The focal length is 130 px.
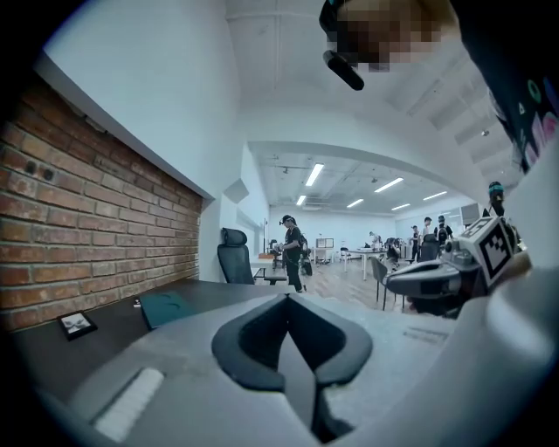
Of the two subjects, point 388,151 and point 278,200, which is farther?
point 278,200

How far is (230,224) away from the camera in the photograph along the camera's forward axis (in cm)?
127.1

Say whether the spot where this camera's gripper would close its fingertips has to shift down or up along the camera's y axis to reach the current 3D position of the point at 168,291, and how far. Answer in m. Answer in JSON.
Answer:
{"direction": "down", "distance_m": 0.292}

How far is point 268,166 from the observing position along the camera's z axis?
3.01 meters

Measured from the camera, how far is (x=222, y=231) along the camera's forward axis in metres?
1.09

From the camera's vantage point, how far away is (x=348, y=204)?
4.26 meters

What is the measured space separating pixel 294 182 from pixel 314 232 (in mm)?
1828

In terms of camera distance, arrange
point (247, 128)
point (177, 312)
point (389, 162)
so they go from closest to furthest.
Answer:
point (177, 312) → point (247, 128) → point (389, 162)

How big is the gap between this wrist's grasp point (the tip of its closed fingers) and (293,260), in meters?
2.41

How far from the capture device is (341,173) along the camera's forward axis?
10.394 ft

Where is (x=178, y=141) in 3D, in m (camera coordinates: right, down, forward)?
(-0.568, -0.469, 0.534)

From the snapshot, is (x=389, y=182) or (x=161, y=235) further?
(x=389, y=182)

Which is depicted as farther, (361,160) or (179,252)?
(361,160)

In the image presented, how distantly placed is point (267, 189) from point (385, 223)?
4714 mm

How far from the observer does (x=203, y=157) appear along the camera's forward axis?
815 millimetres

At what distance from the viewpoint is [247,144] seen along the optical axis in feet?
4.21

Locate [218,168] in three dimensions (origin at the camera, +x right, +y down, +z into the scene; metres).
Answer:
(-0.577, -0.540, 1.068)

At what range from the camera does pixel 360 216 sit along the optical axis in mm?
4467

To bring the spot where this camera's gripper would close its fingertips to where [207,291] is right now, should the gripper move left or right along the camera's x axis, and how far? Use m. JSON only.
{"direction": "left", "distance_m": 0.439}

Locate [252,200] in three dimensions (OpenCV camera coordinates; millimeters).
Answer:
(-565, -517, 2450)

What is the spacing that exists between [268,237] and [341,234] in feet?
8.35

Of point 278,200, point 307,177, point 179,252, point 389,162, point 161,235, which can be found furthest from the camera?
point 278,200

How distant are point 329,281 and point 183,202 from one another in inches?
135.92

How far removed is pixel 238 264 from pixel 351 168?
3.28 meters

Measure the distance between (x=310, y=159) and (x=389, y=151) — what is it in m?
1.71

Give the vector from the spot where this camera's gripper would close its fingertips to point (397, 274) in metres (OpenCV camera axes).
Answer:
(0.171, 0.020, 0.049)

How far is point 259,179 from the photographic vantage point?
315.2cm
